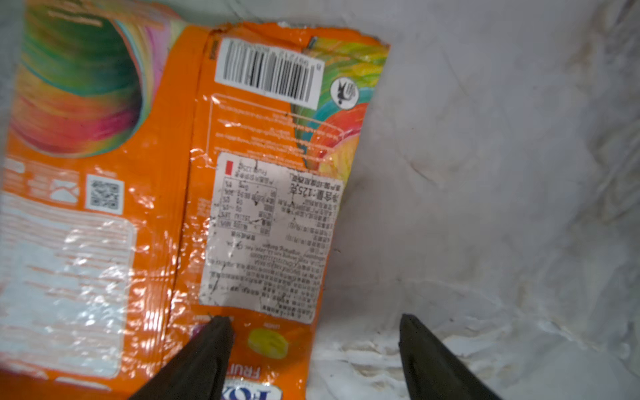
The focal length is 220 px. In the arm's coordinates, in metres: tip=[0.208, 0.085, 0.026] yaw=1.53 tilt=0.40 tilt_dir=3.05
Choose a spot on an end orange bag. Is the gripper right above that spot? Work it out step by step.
End orange bag: at (185, 134)
Where the gripper would land: (316, 327)
Gap right in the picture ≈ -0.047 m
Gap up in the picture ≈ 0.073 m
Picture right, in the arm's axes = (cos(yaw), sin(yaw)) = (cos(1.53), sin(1.53)) = (0.041, 0.999)
Picture up, in the arm's axes = (-sin(yaw), cos(yaw)) = (-0.999, 0.041)
Move = gap right · picture right + gap up · picture up = -0.047 · (0.041, 0.999) + 0.073 · (-0.999, 0.041) = (-0.075, -0.044) m
Goal = tip + move = (0.208, 0.085) + (-0.075, -0.044) = (0.133, 0.041) m
Length of the move = √((-0.075)² + (-0.044)²) = 0.087 m
Lined up (within 0.02 m)? 0.087 ≥ 0.02, so no
